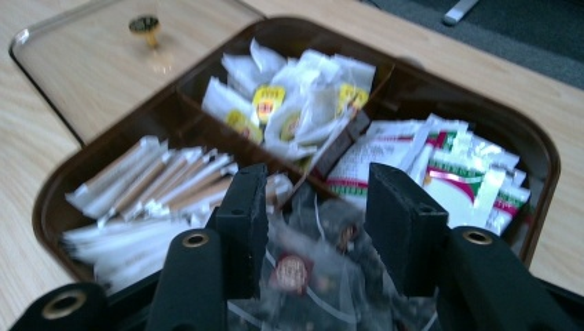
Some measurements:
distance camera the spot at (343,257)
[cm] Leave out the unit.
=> 16.5
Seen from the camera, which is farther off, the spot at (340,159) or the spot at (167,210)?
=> spot at (340,159)
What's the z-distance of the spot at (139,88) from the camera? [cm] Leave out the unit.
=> 31.3
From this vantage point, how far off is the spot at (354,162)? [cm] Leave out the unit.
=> 23.0
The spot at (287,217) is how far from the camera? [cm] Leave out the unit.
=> 18.4
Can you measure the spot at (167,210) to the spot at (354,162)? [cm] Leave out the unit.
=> 13.7
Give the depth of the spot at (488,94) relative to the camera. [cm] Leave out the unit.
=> 30.5
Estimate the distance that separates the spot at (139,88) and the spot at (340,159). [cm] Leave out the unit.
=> 22.4
